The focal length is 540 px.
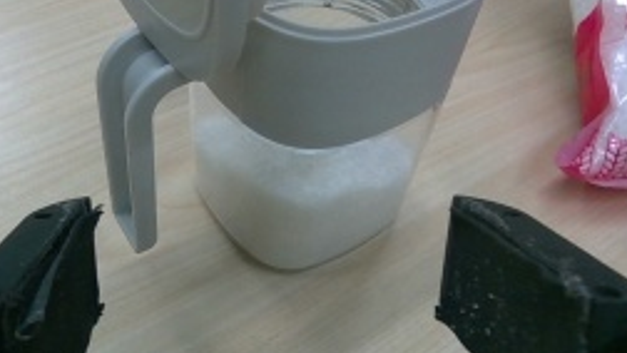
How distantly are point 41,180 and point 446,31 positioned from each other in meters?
0.170

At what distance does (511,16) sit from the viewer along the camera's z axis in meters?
0.342

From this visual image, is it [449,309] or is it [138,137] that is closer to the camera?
[449,309]

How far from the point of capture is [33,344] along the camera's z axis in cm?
6.5

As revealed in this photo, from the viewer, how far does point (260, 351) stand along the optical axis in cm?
17.9

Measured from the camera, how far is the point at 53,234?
78 millimetres

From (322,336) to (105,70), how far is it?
112 millimetres

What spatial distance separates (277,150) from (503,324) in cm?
8.4

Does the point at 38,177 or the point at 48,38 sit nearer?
the point at 38,177

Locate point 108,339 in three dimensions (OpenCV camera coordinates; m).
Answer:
(-0.070, 0.055, 0.174)

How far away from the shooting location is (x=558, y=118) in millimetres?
282

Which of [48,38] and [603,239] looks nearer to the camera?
[603,239]

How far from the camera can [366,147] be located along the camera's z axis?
0.516ft

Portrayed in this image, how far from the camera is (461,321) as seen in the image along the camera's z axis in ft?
0.324

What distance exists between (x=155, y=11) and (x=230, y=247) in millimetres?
107

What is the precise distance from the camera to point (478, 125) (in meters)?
0.272

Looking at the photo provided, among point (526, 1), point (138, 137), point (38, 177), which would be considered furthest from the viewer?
point (526, 1)

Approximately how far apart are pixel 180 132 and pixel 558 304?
196mm

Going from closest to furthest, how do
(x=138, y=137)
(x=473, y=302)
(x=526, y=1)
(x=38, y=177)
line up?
1. (x=473, y=302)
2. (x=138, y=137)
3. (x=38, y=177)
4. (x=526, y=1)

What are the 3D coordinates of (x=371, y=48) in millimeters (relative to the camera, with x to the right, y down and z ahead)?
(13, -30, 129)

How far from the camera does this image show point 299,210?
17.4 cm

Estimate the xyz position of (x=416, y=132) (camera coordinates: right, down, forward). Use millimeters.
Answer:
(31, -13, 174)

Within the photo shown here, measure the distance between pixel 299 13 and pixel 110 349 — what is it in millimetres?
128
